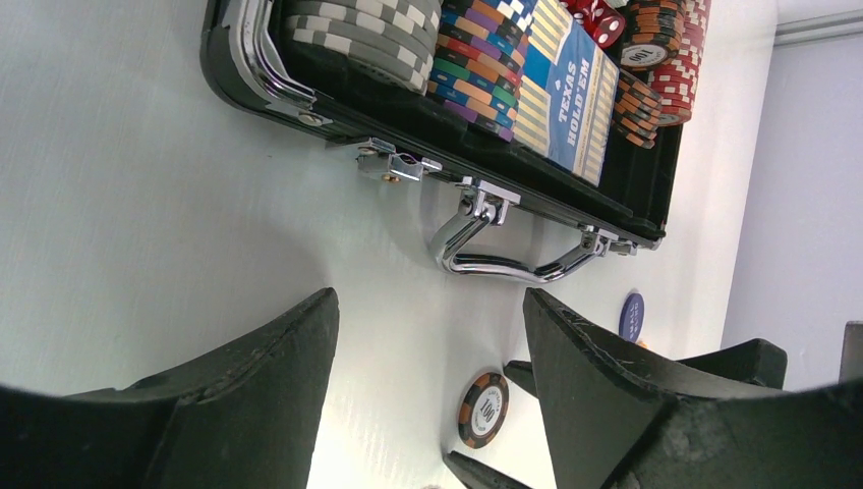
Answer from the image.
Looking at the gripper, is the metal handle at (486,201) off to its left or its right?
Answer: right
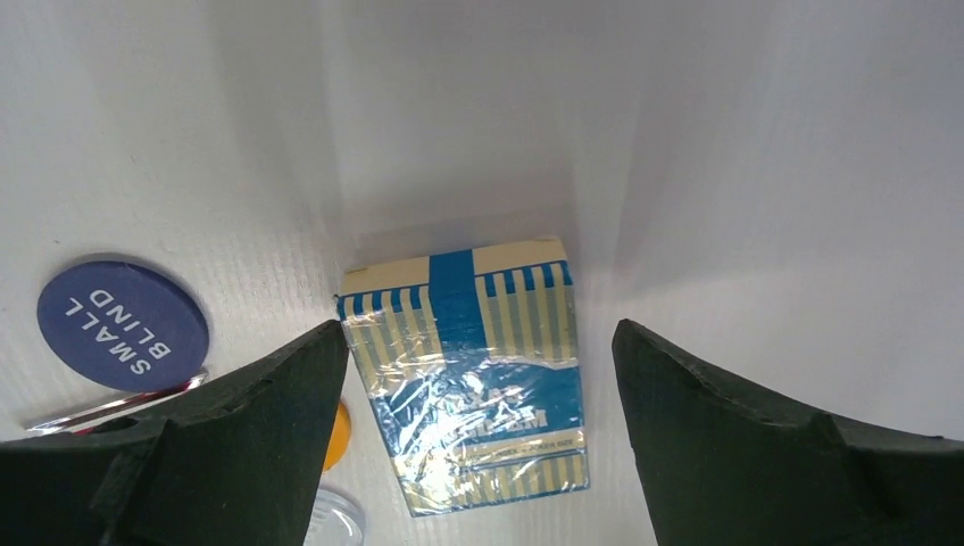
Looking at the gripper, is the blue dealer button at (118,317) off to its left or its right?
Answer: left
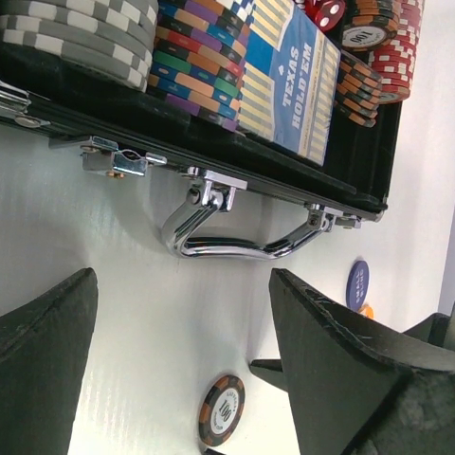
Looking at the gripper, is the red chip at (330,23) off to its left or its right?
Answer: right
